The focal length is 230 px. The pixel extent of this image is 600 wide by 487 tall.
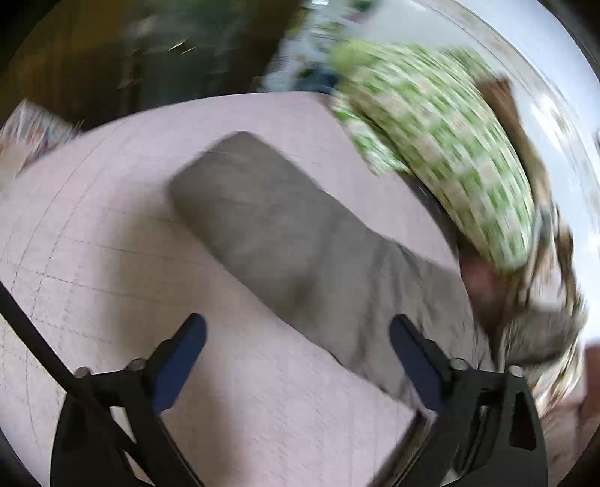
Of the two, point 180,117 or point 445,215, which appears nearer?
point 180,117

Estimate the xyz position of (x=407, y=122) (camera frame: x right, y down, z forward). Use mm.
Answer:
(185, -219, 319)

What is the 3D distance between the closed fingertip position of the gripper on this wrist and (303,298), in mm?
58

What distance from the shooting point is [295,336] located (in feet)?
0.599

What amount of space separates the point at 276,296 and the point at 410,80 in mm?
413

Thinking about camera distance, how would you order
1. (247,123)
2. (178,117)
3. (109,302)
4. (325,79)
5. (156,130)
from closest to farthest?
(109,302)
(156,130)
(178,117)
(247,123)
(325,79)

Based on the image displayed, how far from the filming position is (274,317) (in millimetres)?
182

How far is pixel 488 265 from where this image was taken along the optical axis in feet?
1.314

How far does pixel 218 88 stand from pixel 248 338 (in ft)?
2.537

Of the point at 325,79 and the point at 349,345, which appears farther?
the point at 325,79

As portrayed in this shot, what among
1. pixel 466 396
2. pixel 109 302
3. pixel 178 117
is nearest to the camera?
pixel 466 396

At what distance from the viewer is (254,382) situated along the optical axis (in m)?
0.148

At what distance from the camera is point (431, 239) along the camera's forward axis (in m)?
0.379

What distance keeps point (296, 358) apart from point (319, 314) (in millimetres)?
42

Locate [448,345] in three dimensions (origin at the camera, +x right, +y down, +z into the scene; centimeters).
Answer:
(16.9, 10.8, 20.5)

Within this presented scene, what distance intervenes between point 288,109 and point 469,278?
0.531m

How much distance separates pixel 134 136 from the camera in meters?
0.192

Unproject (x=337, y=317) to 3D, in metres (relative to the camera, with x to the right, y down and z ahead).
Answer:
(0.033, 0.059, 0.193)

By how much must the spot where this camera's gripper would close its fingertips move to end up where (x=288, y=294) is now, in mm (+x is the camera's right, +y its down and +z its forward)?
(-8, 1, 55)

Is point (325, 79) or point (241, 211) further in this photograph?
point (325, 79)

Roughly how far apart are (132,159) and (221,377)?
0.221 metres

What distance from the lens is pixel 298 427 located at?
0.467 feet

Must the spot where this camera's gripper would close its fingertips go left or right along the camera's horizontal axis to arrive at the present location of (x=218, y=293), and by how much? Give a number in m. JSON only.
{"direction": "left", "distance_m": 0.062}

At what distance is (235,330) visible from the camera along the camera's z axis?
0.529ft

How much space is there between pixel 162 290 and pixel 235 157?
0.135 m

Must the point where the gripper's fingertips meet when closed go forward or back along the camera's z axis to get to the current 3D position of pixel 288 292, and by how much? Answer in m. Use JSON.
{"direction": "forward", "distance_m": 0.056}

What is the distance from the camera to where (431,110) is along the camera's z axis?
290 millimetres
